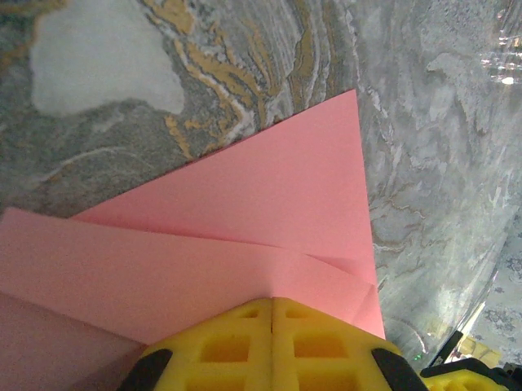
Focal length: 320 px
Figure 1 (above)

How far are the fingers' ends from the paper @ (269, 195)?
about 1.5in

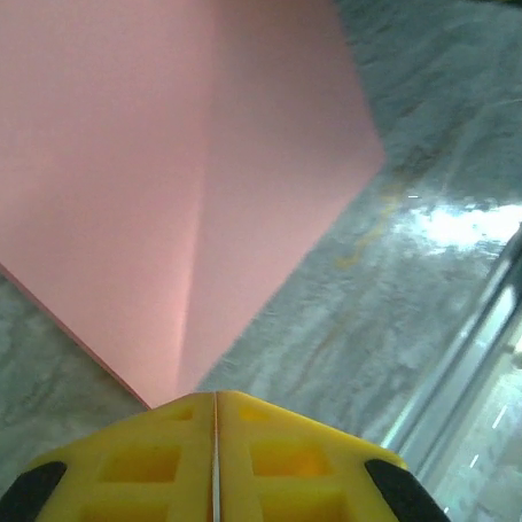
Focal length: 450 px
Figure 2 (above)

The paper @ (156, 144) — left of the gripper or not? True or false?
true

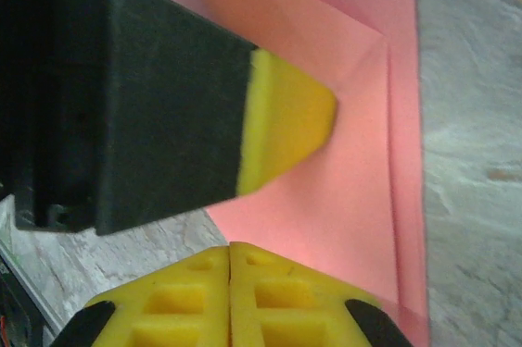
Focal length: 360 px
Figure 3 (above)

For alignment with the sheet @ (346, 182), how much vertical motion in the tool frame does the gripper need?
up by 0.4in

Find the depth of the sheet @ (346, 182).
about 4.3in

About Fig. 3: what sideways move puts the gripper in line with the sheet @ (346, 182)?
right by 1.4in

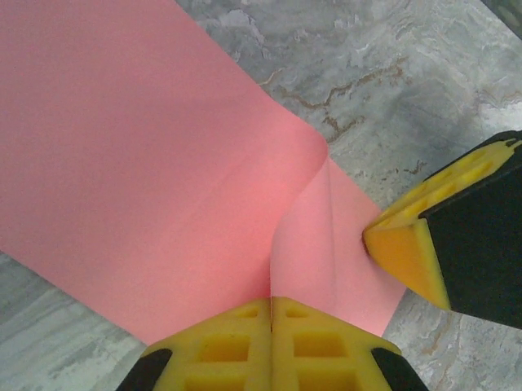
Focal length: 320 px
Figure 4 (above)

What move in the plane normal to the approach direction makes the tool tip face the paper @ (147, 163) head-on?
left by 1.6in / up by 1.4in

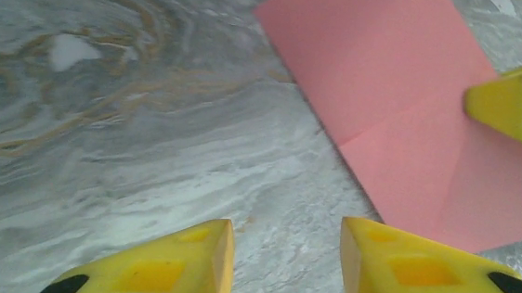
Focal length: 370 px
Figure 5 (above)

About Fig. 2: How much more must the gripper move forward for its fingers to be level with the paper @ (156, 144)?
about 0.8in

